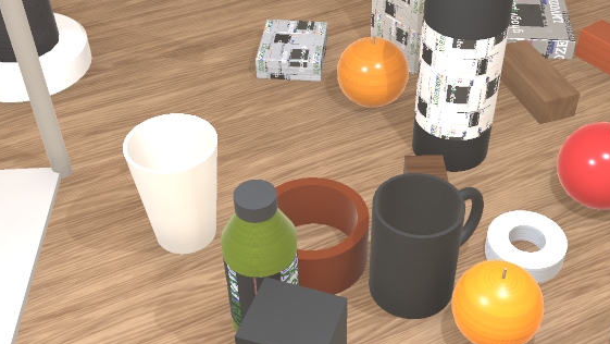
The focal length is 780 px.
Input: camera to point (x=442, y=85) distance pls
Measure in cm. Leave out the unit.
Output: 69.2
Input: How far away does the mug @ (x=412, y=260) sit from the point where this was shot? Measure in cm. Leave out the unit.
Output: 57.8
Input: Estimate the depth separation of point (x=66, y=71) relative to point (x=70, y=267). Measure in cm. Leave out the unit.
Output: 17.8
Input: distance camera point (x=147, y=146)
Measure in cm. Leave out the unit.
Output: 66.3
Input: Determine the distance from point (x=147, y=146) to the mug @ (x=412, y=260). Measure in cm. Leave out the unit.
Output: 24.5
Input: Can you measure point (x=489, y=85) to point (x=66, y=71)? Measure in cm. Leave out the unit.
Output: 45.4
Input: need distance point (x=593, y=173) to point (x=442, y=85)
Measure in cm. Leave out the unit.
Output: 15.2
